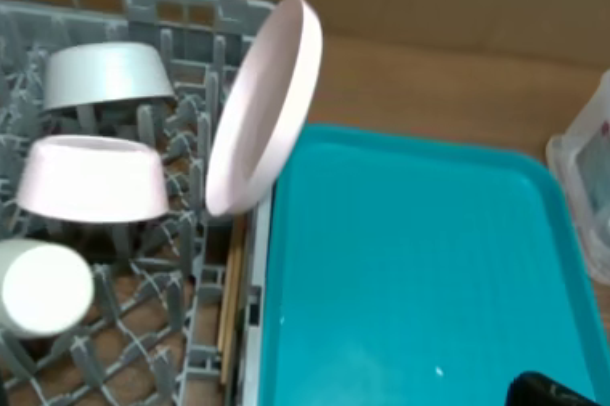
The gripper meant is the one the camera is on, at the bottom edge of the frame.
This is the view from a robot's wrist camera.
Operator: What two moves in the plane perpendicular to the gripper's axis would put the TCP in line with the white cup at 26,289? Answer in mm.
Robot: left by 141 / down by 112
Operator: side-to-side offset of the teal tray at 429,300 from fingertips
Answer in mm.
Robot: right by 155
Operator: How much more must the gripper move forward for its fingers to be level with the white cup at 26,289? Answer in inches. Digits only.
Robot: 7.6
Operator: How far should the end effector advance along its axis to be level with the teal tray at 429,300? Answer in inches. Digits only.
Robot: 12.4
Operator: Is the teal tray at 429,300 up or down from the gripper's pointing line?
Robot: down
